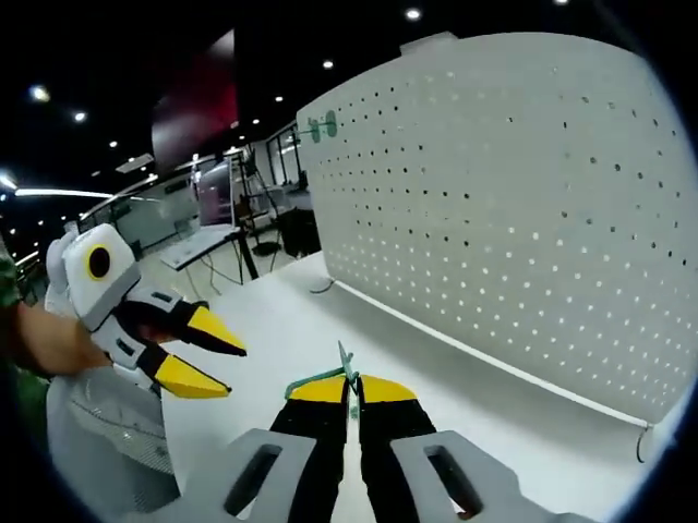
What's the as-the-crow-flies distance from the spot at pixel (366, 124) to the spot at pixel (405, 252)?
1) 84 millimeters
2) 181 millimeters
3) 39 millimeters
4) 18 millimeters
2)
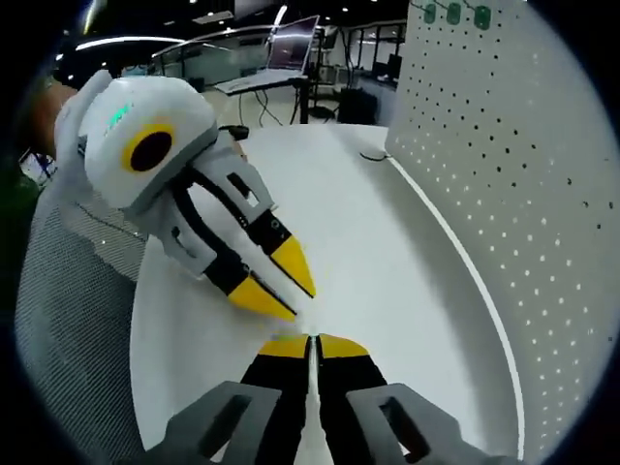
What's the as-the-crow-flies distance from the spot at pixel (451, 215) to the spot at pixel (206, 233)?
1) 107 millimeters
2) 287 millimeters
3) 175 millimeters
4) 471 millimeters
2)
